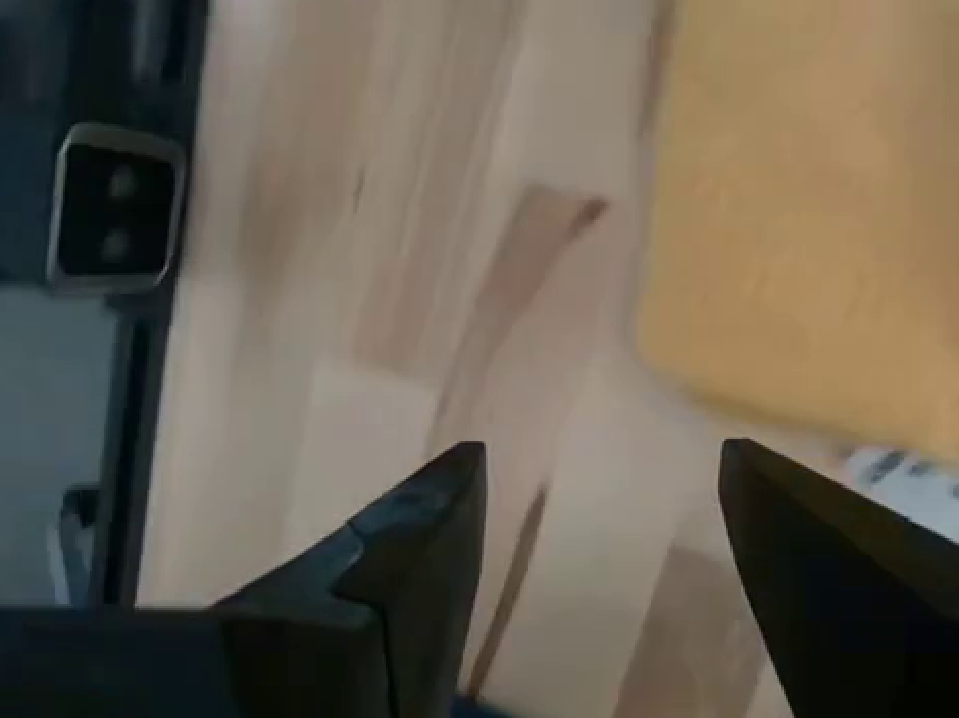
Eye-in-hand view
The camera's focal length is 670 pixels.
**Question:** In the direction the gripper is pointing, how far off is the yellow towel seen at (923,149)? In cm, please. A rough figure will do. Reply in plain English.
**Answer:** 10 cm from the fingertips.

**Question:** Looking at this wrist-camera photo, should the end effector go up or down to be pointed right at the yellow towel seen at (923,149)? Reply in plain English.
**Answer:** Up, in the camera frame.

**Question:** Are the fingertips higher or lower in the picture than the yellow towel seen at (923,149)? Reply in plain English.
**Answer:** In the picture, the fingertips appear lower than the yellow towel seen at (923,149).

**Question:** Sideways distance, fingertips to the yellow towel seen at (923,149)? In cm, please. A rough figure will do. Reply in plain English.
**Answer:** Probably 10 cm right.

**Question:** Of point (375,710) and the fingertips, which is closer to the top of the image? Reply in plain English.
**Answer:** The fingertips are nearer the top of the image than point (375,710).

